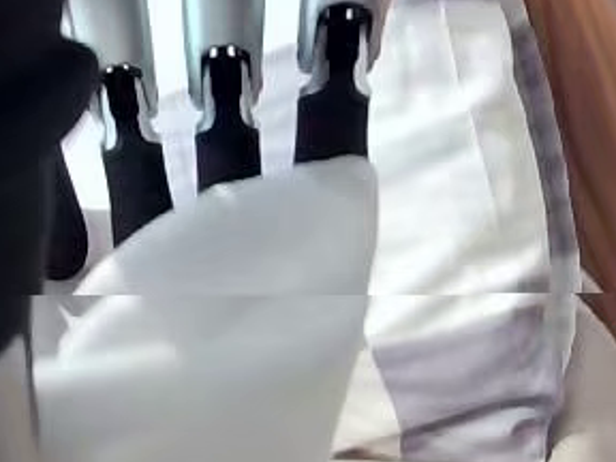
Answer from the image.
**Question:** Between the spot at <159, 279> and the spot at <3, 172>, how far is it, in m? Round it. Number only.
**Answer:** 0.05

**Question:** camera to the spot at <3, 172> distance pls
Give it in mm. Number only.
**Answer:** 59

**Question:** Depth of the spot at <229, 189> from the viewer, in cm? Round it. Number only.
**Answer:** 13

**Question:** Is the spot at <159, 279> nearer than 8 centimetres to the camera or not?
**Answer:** No.

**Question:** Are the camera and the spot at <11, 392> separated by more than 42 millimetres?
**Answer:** Yes.

